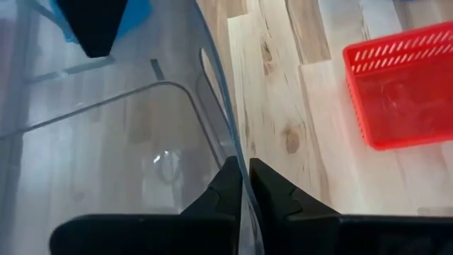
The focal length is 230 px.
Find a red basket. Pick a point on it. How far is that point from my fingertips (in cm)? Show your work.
Where the fingertips would meet: at (249, 169), depth ≈ 11.0 cm
Red basket: at (398, 64), depth ≈ 27.0 cm
Forward = object depth − fingertip depth = 27.0 − 11.0 = 16.0 cm
Right of the fingertips ≈ 19.3 cm
Down from the fingertips ≈ -9.7 cm
Straight-line distance = √(forward² + right² + down²) = √(16.0² + 19.3² + (-9.7)²) = 26.9 cm
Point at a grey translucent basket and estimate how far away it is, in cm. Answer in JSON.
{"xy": [118, 130], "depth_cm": 35.9}
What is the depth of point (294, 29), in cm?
32.6
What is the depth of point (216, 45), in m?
0.351
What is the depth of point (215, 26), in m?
0.359
